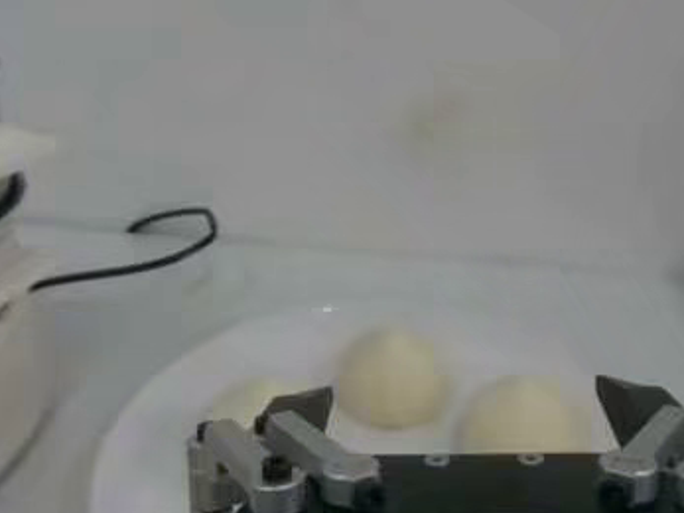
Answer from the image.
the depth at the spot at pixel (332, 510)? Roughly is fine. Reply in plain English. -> From where the picture was taken, the spot at pixel (332, 510) is about 15 centimetres away.
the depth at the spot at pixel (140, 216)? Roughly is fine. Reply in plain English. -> From where the picture was taken, the spot at pixel (140, 216) is about 70 centimetres away.
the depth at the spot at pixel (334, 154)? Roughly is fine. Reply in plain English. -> From where the picture was taken, the spot at pixel (334, 154) is about 64 centimetres away.
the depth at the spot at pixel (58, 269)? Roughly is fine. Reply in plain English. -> From where the picture was taken, the spot at pixel (58, 269) is about 67 centimetres away.
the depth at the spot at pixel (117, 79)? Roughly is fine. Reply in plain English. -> From where the picture was taken, the spot at pixel (117, 79) is about 65 centimetres away.
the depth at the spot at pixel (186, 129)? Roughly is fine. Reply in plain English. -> From where the picture was taken, the spot at pixel (186, 129) is about 66 centimetres away.
